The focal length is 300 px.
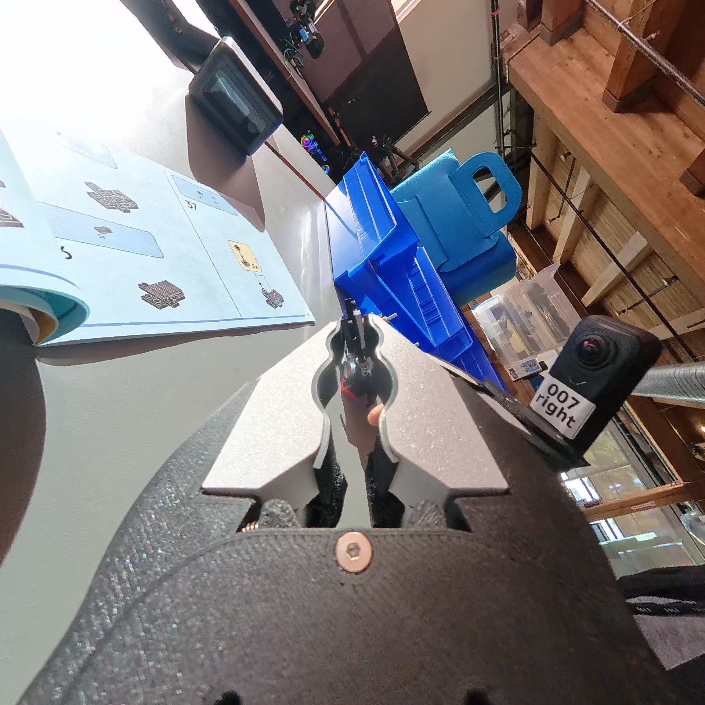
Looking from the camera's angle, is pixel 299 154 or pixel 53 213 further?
pixel 299 154

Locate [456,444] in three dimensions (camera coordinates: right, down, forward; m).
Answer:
(0.026, 0.023, 0.073)

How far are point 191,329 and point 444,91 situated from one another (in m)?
5.46

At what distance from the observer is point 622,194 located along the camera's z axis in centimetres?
312.4

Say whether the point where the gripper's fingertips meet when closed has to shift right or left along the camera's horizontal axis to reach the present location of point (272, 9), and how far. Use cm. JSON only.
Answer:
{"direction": "left", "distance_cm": 46.7}

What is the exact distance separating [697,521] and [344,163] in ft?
22.07

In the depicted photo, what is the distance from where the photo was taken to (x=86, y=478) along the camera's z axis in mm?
96

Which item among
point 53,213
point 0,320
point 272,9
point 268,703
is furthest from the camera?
point 272,9

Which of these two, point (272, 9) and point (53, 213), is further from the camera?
point (272, 9)

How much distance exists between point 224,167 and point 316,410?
0.30m

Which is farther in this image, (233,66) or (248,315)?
(233,66)

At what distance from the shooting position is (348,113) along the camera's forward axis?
3625mm

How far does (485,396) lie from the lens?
20.0 centimetres

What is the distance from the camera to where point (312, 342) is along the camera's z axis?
113 mm

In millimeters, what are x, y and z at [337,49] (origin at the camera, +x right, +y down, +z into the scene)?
(-161, -3205, 3127)

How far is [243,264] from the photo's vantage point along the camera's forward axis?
228 mm

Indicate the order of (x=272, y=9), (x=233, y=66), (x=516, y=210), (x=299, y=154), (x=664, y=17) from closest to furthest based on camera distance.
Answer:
(x=233, y=66) → (x=299, y=154) → (x=516, y=210) → (x=272, y=9) → (x=664, y=17)

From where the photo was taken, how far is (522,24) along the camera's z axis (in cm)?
363.3

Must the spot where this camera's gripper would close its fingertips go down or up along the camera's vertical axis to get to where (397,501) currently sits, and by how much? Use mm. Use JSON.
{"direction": "down", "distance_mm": 117}

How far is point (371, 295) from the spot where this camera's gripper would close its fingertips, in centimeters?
23.7

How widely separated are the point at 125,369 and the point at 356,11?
14.471ft

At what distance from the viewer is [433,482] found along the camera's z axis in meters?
0.07

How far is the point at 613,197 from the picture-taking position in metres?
3.29

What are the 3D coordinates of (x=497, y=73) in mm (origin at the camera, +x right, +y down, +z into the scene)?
(1918, -3679, 3907)

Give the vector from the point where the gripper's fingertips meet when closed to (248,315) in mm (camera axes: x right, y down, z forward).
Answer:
(-72, -9, 50)

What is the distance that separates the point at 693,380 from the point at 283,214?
15.719 feet
